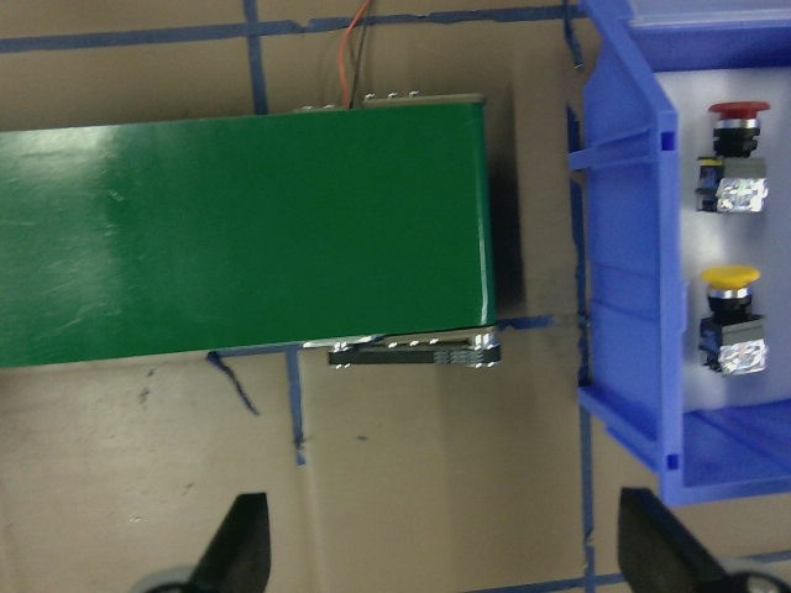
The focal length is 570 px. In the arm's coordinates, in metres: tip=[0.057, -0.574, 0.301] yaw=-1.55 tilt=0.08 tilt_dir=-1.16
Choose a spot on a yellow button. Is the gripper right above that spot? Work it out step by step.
Yellow button: at (726, 277)
Where the gripper would land: (389, 351)
Gap right in the image ~ 0.246 m
Gap up in the image ~ 0.046 m
Image right, in the arm's axes = (cos(yaw), sin(yaw)) = (cos(-1.55), sin(-1.55)) = (0.021, -1.000)
Image up, in the arm's axes = (-sin(yaw), cos(yaw)) = (1.000, 0.021)
Move = gap right * image right + gap up * image up = 0.246 * (0.021, -1.000) + 0.046 * (1.000, 0.021) = (0.051, -0.245) m
New position = tip + move = (0.057, -0.574) + (0.051, -0.245) = (0.108, -0.819) m
Length of the move = sqrt(0.051**2 + (-0.245)**2) = 0.250 m
Lined up (within 0.02 m)? 0.250 >= 0.02, so no
